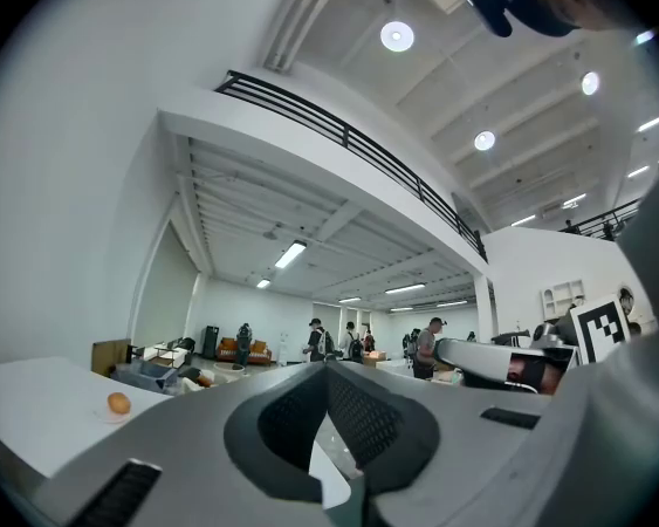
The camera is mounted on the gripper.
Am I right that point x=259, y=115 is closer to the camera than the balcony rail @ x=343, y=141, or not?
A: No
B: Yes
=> B: Yes
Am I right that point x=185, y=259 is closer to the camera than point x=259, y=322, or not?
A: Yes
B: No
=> A: Yes
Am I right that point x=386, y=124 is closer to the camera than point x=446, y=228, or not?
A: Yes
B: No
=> B: No
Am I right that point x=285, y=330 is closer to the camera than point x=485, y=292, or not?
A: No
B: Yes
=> A: No
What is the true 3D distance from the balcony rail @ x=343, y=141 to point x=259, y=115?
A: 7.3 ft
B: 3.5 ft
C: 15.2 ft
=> B: 3.5 ft
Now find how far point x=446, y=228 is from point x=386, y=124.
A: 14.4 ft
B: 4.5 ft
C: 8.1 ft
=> C: 8.1 ft
